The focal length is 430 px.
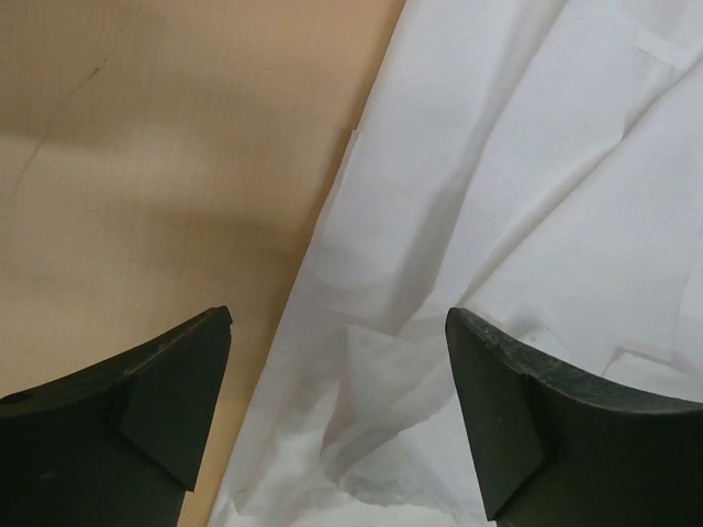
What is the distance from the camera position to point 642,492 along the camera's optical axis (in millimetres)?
56

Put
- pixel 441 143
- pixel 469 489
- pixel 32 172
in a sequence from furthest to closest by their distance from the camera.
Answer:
1. pixel 469 489
2. pixel 441 143
3. pixel 32 172

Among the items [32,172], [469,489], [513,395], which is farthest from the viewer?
[469,489]

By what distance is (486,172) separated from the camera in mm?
189

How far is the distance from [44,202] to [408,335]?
0.155m

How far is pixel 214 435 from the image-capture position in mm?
195

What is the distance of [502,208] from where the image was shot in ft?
0.643

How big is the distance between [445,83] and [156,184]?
11.9 cm

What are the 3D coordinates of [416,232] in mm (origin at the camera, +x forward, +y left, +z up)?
(190, -27, 17)

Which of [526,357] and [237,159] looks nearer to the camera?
[526,357]

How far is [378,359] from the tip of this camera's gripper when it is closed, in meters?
0.059

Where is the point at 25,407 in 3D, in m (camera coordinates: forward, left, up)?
(0.066, 0.051, -0.022)

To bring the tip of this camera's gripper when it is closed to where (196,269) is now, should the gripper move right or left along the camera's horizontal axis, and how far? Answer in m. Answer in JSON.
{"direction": "left", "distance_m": 0.057}

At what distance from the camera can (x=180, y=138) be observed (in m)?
0.156

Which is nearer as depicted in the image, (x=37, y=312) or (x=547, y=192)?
(x=37, y=312)

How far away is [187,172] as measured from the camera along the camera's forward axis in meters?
0.160

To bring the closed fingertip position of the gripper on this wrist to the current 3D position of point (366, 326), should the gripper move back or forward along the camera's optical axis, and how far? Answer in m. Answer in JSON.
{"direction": "forward", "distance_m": 0.049}

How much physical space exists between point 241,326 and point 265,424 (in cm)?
5.1

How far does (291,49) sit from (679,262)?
232 millimetres

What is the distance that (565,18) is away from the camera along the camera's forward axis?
0.178 m

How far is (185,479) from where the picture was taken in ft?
0.370

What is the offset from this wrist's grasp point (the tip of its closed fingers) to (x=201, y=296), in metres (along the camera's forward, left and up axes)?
(0.025, 0.057, 0.005)

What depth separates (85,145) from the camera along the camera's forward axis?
0.148m

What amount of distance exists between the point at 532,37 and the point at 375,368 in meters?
0.158

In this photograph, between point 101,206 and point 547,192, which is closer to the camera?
point 101,206

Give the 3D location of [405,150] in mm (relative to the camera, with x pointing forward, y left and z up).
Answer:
(178, -21, 49)
